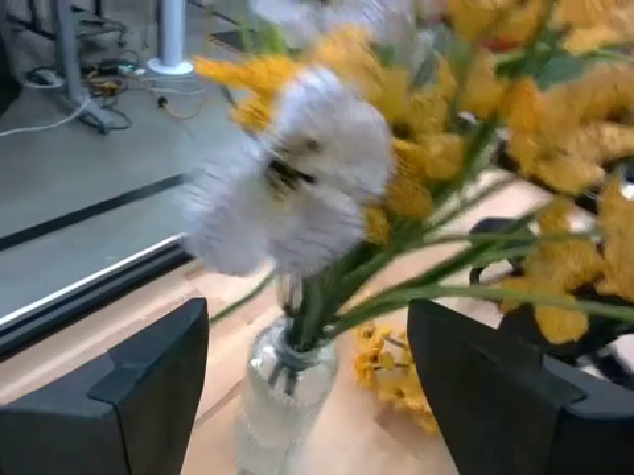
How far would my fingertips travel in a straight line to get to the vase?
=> approximately 13.2 cm
